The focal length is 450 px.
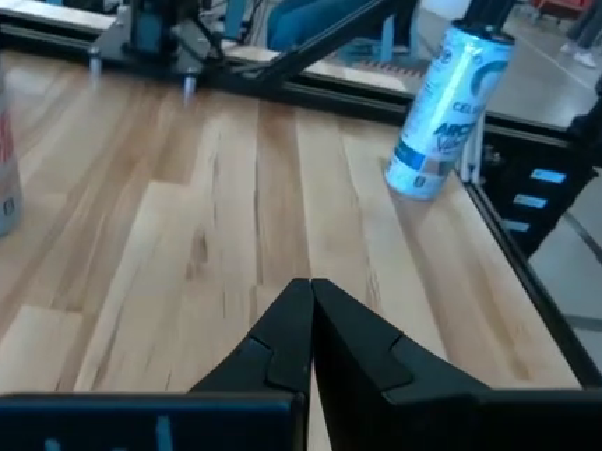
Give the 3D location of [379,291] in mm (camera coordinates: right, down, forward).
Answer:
(57, 48, 337)

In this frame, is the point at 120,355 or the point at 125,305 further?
the point at 125,305

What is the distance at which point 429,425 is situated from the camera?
46mm

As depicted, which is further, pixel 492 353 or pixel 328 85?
pixel 328 85

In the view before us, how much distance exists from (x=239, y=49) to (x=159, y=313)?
490 millimetres

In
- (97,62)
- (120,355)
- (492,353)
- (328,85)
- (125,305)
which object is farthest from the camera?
(328,85)

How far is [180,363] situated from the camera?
249mm

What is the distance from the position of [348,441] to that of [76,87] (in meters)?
0.49

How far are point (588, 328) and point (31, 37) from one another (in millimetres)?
1924

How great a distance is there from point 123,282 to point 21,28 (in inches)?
16.05

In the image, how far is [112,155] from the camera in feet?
1.26

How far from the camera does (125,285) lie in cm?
28.0

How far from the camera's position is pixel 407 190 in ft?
1.46

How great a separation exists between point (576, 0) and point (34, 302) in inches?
229.41

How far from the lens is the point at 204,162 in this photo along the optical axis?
0.41 m

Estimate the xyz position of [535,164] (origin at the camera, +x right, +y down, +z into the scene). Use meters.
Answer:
(0.312, -0.082, 0.621)

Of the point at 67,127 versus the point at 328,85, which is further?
the point at 328,85

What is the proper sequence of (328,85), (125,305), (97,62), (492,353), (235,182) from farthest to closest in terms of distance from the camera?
1. (328,85)
2. (97,62)
3. (235,182)
4. (492,353)
5. (125,305)

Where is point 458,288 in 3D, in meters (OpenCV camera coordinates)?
(0.123, 0.049, 0.362)

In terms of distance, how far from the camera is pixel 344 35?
0.51 meters

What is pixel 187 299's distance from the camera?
0.935ft

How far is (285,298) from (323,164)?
1.239 feet

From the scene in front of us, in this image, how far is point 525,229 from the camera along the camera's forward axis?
26.70 inches
